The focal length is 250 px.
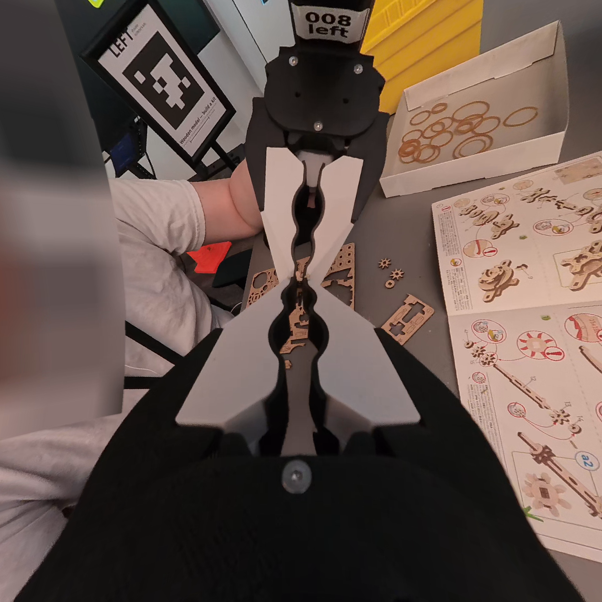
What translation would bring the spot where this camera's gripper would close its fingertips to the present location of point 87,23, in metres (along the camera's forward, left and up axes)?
(0.873, 0.866, 1.114)

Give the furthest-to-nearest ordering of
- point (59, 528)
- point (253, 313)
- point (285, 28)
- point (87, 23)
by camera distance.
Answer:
point (285, 28) > point (87, 23) > point (59, 528) > point (253, 313)

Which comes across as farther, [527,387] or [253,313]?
[527,387]

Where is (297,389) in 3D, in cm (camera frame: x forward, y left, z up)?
(28.8, 0.4, -10.1)

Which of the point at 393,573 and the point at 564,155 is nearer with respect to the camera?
the point at 393,573

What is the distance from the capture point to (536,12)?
35.3cm

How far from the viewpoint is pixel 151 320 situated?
36.3 cm

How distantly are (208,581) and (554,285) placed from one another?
0.884 feet

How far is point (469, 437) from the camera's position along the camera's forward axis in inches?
2.38

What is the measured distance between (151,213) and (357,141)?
0.318 m

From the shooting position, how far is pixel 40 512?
22.9 cm

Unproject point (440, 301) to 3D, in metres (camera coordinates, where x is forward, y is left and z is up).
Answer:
(0.247, -0.136, -0.001)

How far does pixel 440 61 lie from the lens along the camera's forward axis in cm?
36.4

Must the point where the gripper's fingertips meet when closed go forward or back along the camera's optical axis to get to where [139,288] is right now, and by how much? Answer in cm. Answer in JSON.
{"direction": "forward", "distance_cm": 20.0}

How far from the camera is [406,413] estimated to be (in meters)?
0.066

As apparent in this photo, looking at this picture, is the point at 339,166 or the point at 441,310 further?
the point at 441,310

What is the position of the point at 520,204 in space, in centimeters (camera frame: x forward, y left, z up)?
(23.9, -20.8, 9.1)

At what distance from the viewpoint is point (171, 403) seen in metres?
0.069

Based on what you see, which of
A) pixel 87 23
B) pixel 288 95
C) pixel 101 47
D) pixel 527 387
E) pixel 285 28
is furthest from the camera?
pixel 285 28

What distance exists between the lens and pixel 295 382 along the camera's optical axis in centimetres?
29.3

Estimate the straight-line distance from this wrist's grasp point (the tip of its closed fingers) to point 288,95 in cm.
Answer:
11.5

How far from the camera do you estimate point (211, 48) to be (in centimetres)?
199.9

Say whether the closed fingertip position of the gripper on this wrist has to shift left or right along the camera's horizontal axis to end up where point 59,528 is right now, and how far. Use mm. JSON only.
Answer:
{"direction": "left", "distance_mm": 218}

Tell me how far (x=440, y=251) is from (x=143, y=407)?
27.2cm

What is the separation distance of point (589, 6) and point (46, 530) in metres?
0.806

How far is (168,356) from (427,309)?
0.343 metres

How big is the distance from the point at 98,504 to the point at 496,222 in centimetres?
31.7
